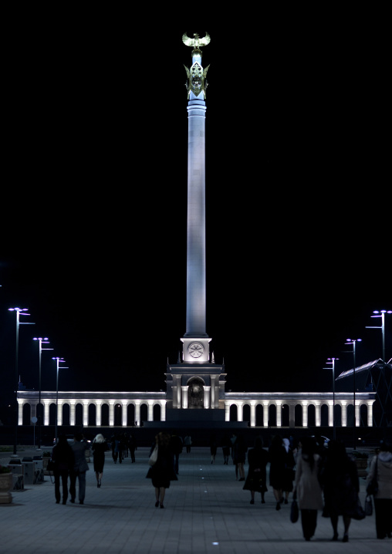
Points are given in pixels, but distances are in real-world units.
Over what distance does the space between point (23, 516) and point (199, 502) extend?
280 inches

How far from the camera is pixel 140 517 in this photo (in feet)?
97.5

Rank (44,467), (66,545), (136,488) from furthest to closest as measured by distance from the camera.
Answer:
(44,467), (136,488), (66,545)

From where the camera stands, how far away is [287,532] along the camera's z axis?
25969mm

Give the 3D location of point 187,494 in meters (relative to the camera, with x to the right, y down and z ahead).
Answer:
(-0.29, 7.75, 38.19)

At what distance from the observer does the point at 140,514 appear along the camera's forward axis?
101 ft

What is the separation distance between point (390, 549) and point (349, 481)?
193 cm

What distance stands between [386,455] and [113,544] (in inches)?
260

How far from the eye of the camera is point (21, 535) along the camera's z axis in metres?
25.0

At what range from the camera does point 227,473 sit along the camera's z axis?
5281cm

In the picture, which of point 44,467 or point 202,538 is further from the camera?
point 44,467

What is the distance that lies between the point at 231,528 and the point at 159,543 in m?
3.74

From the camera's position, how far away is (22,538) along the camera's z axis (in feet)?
79.4

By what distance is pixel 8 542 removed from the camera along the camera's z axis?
2358 cm

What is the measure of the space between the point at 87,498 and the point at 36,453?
37.9 meters

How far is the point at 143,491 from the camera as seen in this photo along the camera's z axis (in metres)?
39.6

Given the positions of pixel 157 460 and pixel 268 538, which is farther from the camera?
pixel 157 460

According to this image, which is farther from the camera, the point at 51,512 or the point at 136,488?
the point at 136,488

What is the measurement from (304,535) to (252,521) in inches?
182

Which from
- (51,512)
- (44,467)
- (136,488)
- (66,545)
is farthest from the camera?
(44,467)

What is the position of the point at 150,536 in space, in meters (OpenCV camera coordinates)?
(-1.05, 6.03, 24.95)

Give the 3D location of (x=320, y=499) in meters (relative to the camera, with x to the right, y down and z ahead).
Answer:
(2.77, 4.94, 23.84)

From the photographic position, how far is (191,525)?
27.5 metres
